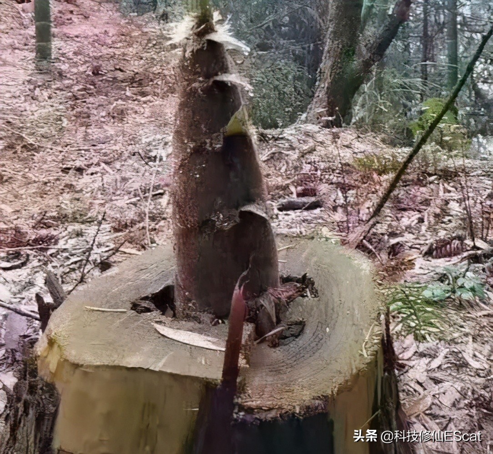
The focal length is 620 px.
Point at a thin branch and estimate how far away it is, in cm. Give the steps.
Pixel: (149, 200)
Edges: (147, 243), (158, 153)
Apparent span = sqrt((158 - 147)^2 + (243 - 153)^2) = 91 px
Physical span ≈ 16.0 cm
Distance = focal length * physical span / apparent span = 620 * 16.0 / 91 = 109.0 cm
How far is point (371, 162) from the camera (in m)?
1.15
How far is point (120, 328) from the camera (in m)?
0.71
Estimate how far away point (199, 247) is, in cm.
73.6
